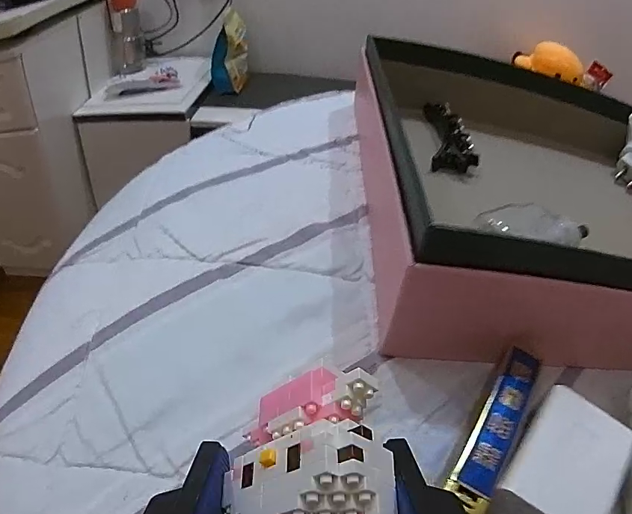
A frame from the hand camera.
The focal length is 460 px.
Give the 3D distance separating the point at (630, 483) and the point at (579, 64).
119 centimeters.

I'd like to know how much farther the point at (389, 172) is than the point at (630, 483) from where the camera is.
7 centimeters.

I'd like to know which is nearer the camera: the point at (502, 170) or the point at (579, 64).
The point at (502, 170).

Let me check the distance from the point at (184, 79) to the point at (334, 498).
118 centimeters.

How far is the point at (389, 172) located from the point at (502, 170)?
13 centimeters.

